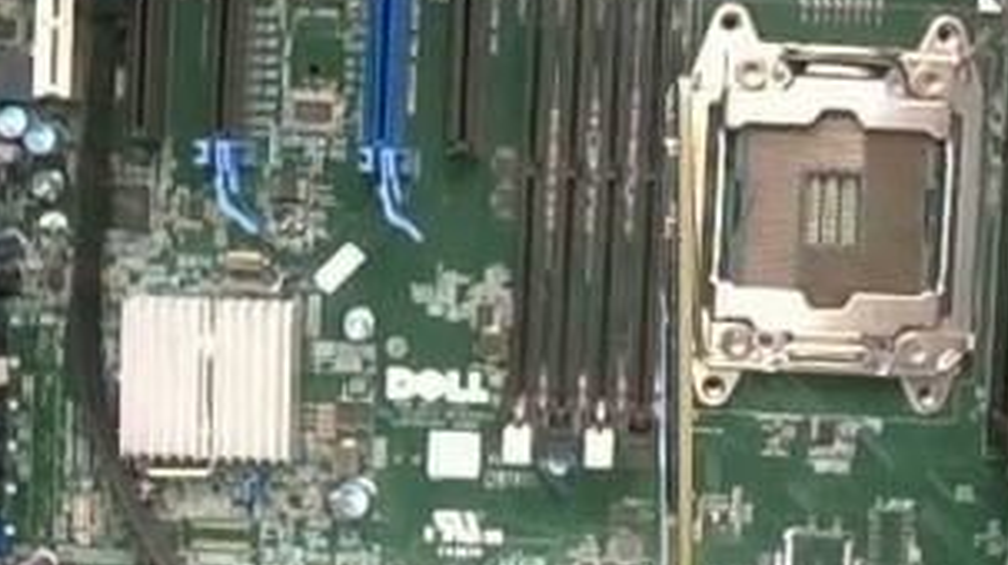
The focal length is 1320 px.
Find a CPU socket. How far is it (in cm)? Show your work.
Location: (833, 151)
Endpoints: (828, 374), (838, 48)
Apparent size = √((838 − 828)² + (374 − 48)²) = 326 px
True size ≈ 8.4 cm
Distance = focal length × true size / apparent size = 1320 × 8.4 / 326 = 34.0 cm
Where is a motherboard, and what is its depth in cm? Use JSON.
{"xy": [640, 191], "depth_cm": 33.8}
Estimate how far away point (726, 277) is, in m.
0.34
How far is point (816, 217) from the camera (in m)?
0.34
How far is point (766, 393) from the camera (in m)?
0.34
